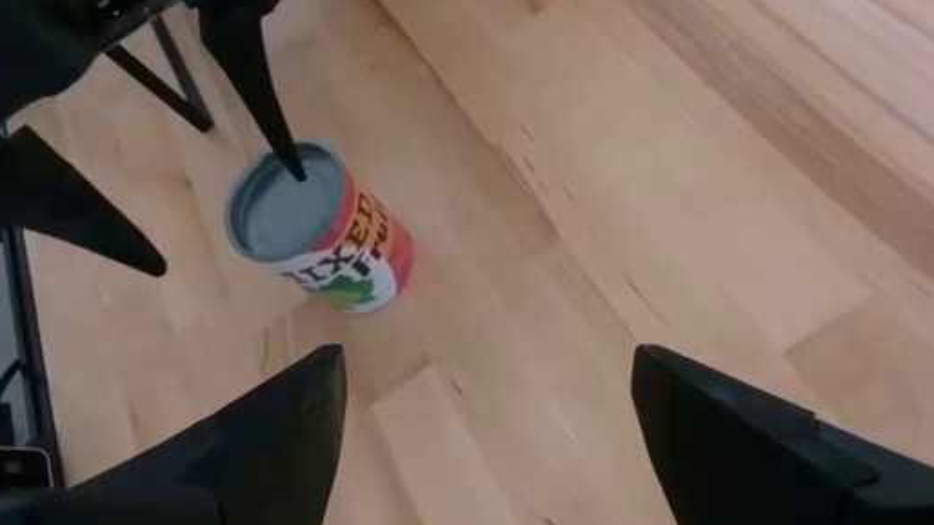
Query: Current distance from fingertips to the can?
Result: 17.5 centimeters
